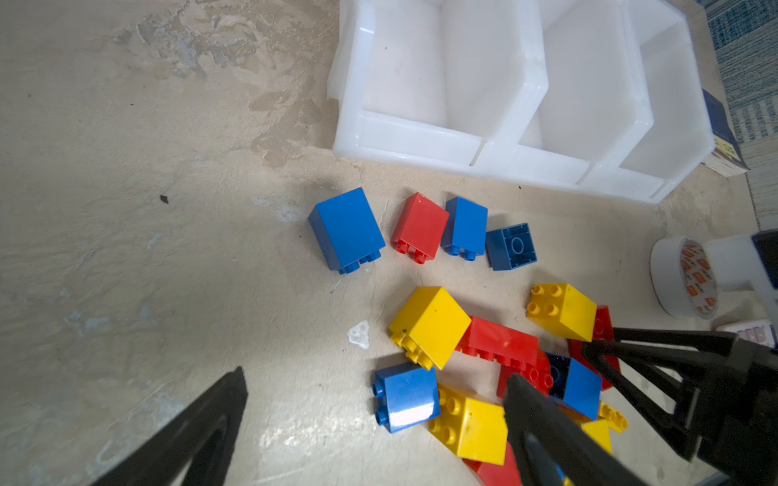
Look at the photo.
**Looking at the image, is the small blue brick at (509, 241) situated on the gripper's left or right?**
right

**Which way is the blue lego at (341, 218) from the gripper, left or right?**
left

**Compute the distance along the gripper's forward axis from the finger tips to the small blue brick at (509, 241).**
138 mm

**wrist cam: the blue lego at (341, 218) above or below the jaws' center line, how far**
22 mm up

**Compute the distance along the gripper's forward axis from the finger tips to the blue lego at (341, 218).**
90 mm

**What's the left-right separation from the fingertips to the yellow brick at (428, 328)?**
35 mm right

